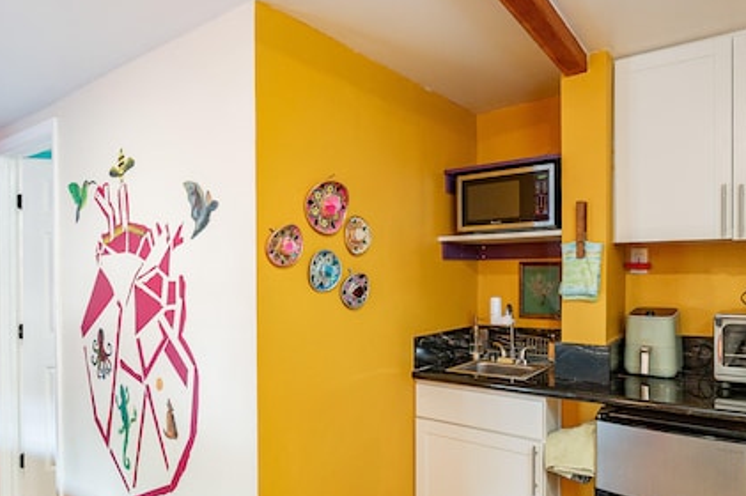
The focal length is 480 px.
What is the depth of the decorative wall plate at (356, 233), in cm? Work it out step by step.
Edge pixels: (357, 215), (357, 256)
Real size ≈ 16.6 cm
Size in the image = 256 - 215 = 41 px
Distance = focal length × real size / size in the image = 480 × 16.6 / 41 = 194.3 cm
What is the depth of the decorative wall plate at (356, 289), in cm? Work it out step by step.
Edge pixels: (354, 272), (354, 310)
Real size ≈ 15.1 cm
Size in the image = 310 - 272 = 38 px
Distance = focal length × real size / size in the image = 480 × 15.1 / 38 = 190.7 cm
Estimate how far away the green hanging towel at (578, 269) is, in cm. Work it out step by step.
Edge pixels: (586, 241), (586, 301)
Real size ≈ 24.6 cm
Size in the image = 301 - 241 = 60 px
Distance = focal length × real size / size in the image = 480 × 24.6 / 60 = 196.8 cm
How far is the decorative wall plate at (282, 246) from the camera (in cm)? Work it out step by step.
Edge pixels: (284, 225), (284, 268)
Real size ≈ 14.8 cm
Size in the image = 268 - 225 = 43 px
Distance = focal length × real size / size in the image = 480 × 14.8 / 43 = 165.2 cm
